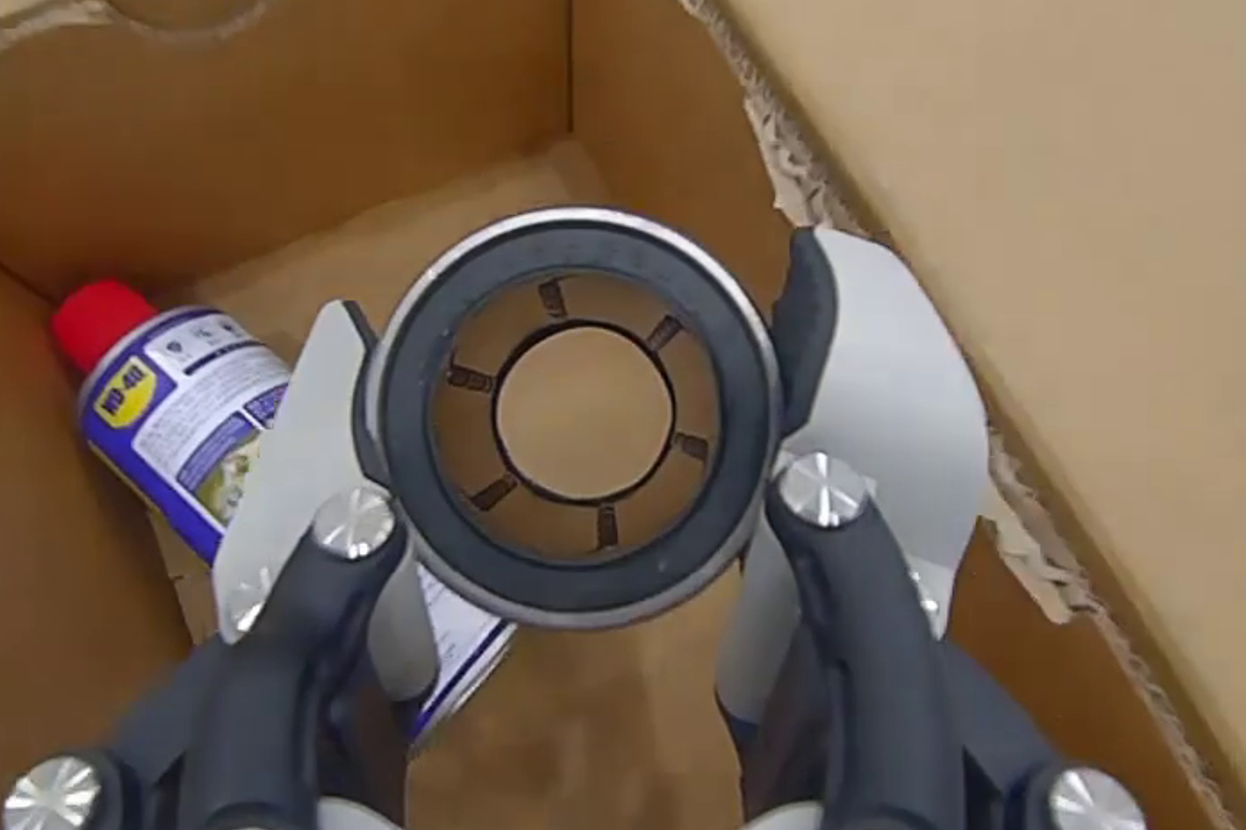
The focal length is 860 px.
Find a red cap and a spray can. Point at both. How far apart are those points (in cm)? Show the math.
Red cap: at (102, 313), depth: about 30.0 cm
Spray can: at (181, 392), depth: about 27.2 cm
Gap in the image plane: about 4.8 cm
Depth gap = 30.0 - 27.2 = 2.8 cm
Straight-line distance = sqrt(gap in the image plane^2 + depth gap^2) = sqrt(4.8^2 + 2.8^2) = 5.6 cm
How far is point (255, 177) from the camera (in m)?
0.309
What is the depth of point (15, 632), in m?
0.212
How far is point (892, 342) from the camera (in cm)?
9.9
